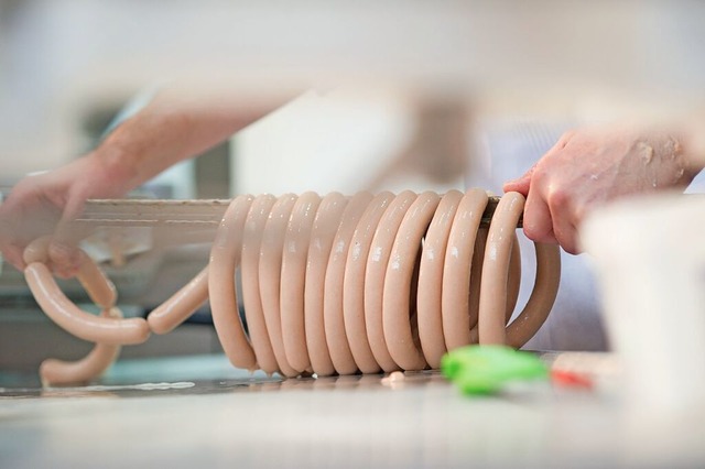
In this image, which is closer: point column 581, row 65 or the green plastic tool located at column 490, row 368?
Point column 581, row 65.
I want to know how far the sausage chain located at column 333, row 285 is from the camera. (in centimeters) Roughly is fine.
111 cm.
Is the distance from the camera to point column 71, row 22 smaller than the distance from the camera to point column 402, row 269? Write 1 for yes and 0 for no.
1
Give me the direct distance from the green plastic tool located at column 490, row 368 to point column 288, row 288. (in centimeters) Roughly is fine.
38 cm.
Range to point column 288, row 288 in centimeters? Roughly is fine.
113 cm.
